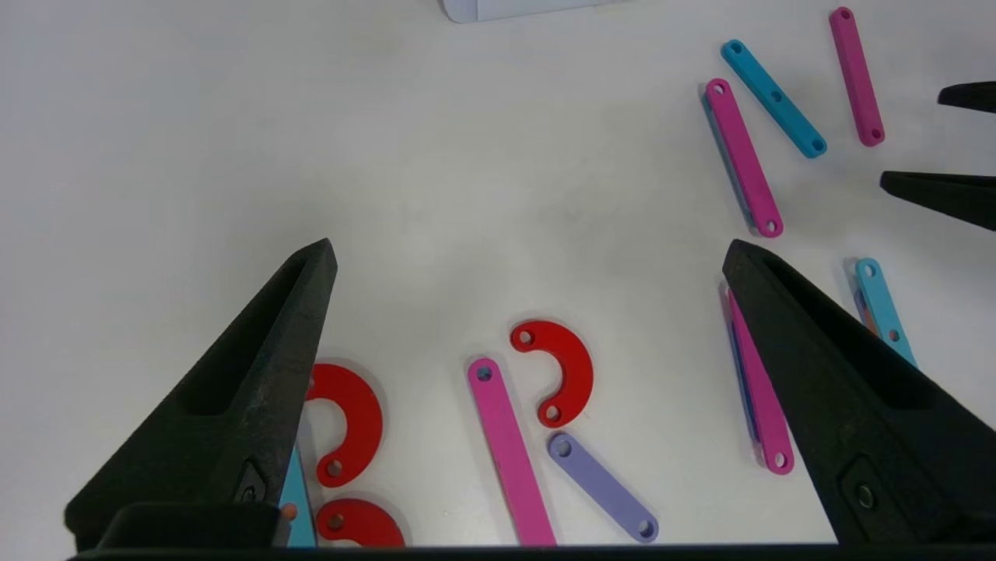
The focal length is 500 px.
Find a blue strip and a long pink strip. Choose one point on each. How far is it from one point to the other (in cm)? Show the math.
Blue strip: at (748, 68), depth ≈ 40.1 cm
Long pink strip: at (769, 418), depth ≈ 33.3 cm
Offset across the image ≈ 26.2 cm
Depth offset = 40.1 - 33.3 = 6.8 cm
Straight-line distance = √(offset across the image² + depth offset²) = √(26.2² + 6.8²) = 27.1 cm
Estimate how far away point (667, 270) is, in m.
0.356
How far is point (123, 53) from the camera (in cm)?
32.8
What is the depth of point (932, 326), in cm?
38.4
